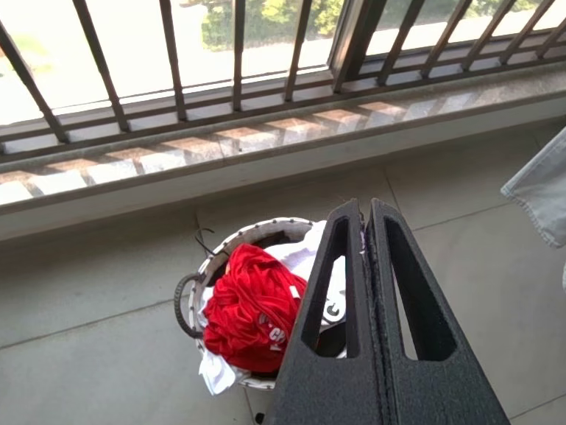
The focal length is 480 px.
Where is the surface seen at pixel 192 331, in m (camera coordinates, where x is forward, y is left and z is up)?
(0.966, 0.180, -0.239)

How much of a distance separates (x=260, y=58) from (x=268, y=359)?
64.2 cm

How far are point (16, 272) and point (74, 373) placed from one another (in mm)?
317

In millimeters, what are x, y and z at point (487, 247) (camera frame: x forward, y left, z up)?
(1518, -674, -114)

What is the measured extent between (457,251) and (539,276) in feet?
0.97

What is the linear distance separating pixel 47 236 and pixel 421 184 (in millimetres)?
1142

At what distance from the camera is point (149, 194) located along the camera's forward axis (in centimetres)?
127.1

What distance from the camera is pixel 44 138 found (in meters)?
1.10

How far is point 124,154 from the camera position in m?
1.19

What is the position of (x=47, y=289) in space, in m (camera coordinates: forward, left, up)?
(1.321, 0.629, -0.210)

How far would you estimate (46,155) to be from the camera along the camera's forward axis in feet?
3.70

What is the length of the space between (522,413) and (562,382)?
0.18 m

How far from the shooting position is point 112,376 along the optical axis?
126.3 centimetres

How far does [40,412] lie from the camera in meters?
1.21

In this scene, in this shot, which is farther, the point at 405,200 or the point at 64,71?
the point at 405,200

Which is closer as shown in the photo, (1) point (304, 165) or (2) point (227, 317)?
(2) point (227, 317)

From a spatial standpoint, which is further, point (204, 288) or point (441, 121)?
point (441, 121)

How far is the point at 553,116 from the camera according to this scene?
5.354 feet

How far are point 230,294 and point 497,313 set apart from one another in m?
0.93

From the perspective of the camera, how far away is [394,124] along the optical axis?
133.0 cm

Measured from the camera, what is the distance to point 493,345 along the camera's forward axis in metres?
1.40
